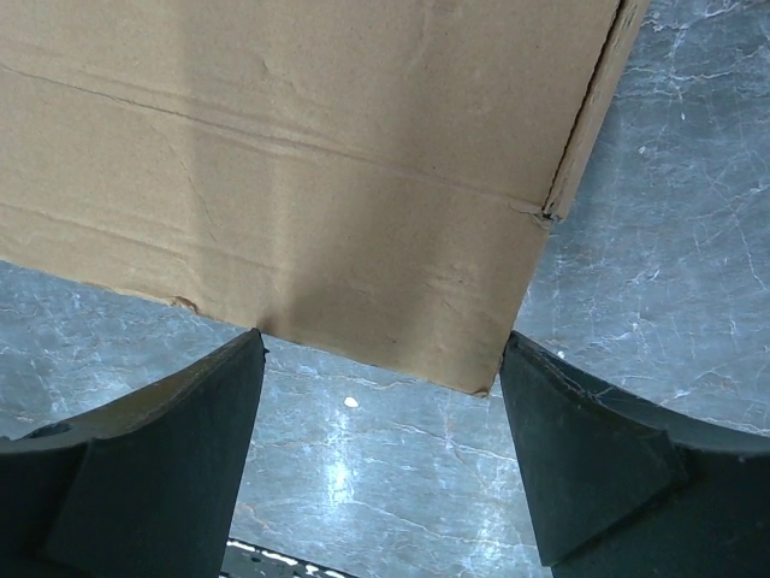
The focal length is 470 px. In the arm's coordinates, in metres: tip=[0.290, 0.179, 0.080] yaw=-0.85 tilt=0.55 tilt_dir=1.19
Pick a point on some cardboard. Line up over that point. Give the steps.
Cardboard: at (343, 177)
Spot straight below the gripper: (379, 343)
Gap right in the image ≈ -0.007 m
Gap up in the image ≈ 0.053 m
Image right, in the arm's axes = (cos(yaw), sin(yaw)) = (cos(-0.85), sin(-0.85)) = (0.660, -0.751)
Image up, in the arm's axes = (-sin(yaw), cos(yaw)) = (0.751, 0.660)
Move = gap right * image right + gap up * image up = -0.007 * (0.660, -0.751) + 0.053 * (0.751, 0.660) = (0.035, 0.040) m
New position = tip + move = (0.290, 0.179) + (0.035, 0.040) = (0.325, 0.219) m
Distance to move = sqrt(0.035^2 + 0.040^2) = 0.053 m
Lined up before moving (within 0.02 m)? 0.053 >= 0.02, so no
